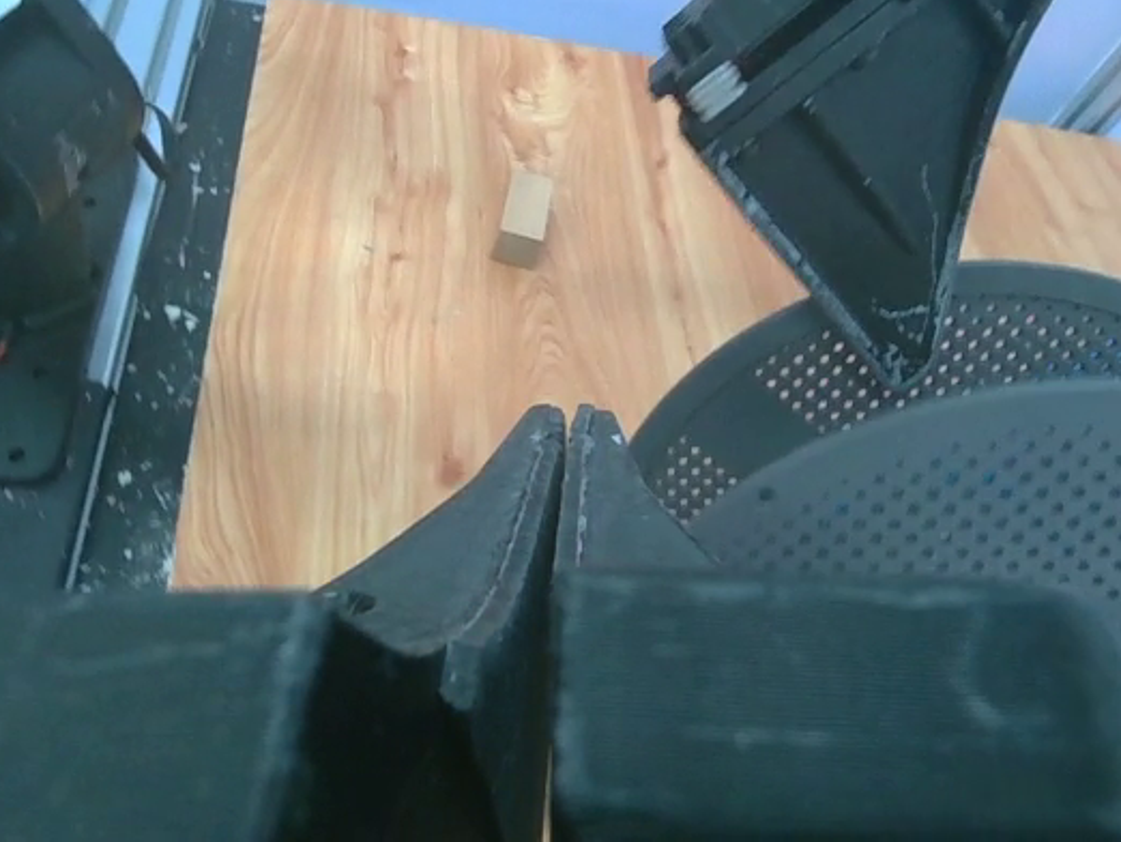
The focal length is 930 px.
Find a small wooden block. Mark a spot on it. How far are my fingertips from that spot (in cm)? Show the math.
Where the fingertips would meet: at (559, 433), depth ~ 14.9 cm
Small wooden block: at (533, 187), depth ~ 52.7 cm
Ahead = object depth - fingertip depth = 52.7 - 14.9 = 37.8 cm
Right of the fingertips ~ -3.0 cm
Down from the fingertips ~ -9.4 cm
Distance = sqrt(ahead**2 + right**2 + down**2) = sqrt(37.8**2 + (-3.0)**2 + (-9.4)**2) = 39.1 cm
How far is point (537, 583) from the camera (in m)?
0.084
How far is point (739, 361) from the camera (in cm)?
22.5
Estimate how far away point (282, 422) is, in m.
0.423
